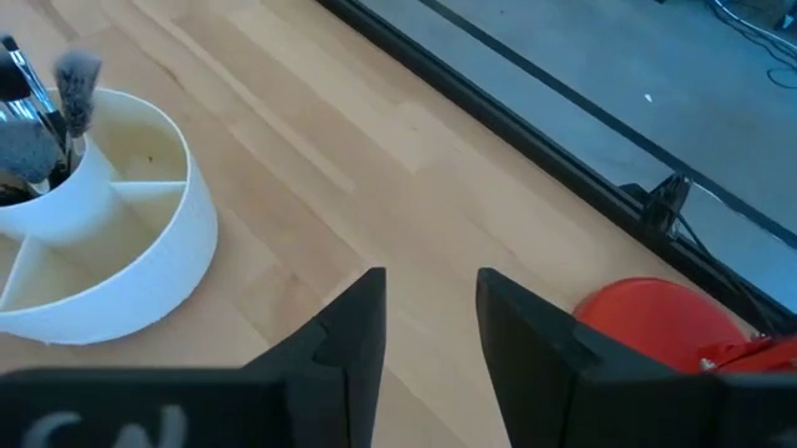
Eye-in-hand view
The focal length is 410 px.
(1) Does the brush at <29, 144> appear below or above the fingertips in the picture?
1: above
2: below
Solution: 1: above
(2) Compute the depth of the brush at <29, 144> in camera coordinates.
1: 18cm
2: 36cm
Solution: 1: 18cm
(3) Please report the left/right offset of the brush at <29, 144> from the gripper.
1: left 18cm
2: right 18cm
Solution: 1: left 18cm
